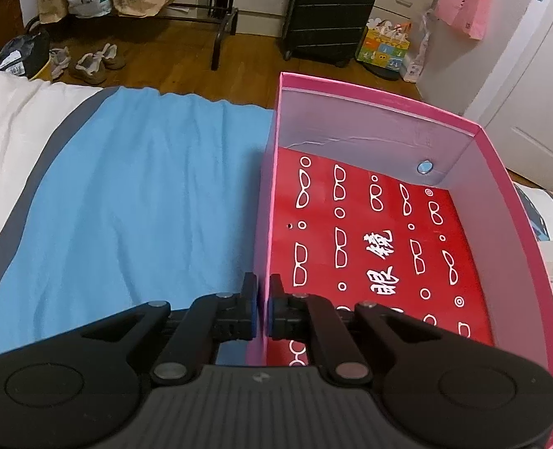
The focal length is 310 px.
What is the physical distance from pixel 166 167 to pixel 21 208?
155mm

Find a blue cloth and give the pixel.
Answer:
[131,210]

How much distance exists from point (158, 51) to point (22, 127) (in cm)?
108.9

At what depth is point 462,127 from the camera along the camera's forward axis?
0.250 m

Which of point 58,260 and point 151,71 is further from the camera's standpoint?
point 151,71

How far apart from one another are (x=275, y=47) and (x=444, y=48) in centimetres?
84.8

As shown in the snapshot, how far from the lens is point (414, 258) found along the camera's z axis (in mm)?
246

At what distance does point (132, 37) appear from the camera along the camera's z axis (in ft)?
3.819

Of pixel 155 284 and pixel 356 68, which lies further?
pixel 356 68

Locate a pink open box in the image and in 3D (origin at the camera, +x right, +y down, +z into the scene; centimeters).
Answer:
(512,219), at (19.7, -0.2, 20.4)

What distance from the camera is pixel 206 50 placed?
1198 millimetres

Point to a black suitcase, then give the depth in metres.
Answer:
(328,8), 1.074 metres

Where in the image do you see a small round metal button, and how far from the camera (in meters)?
[425,167], 0.292 meters

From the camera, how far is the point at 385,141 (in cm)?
27.0

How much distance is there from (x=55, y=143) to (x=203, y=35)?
1.303 meters

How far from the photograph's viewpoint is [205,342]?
73 mm

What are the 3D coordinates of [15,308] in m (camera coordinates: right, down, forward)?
(-0.207, 0.072, 0.176)

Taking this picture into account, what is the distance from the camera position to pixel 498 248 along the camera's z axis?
0.718 feet

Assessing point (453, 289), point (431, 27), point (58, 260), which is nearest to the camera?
point (58, 260)

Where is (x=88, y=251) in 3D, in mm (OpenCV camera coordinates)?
(-153, 24, 220)

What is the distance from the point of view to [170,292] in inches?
8.65
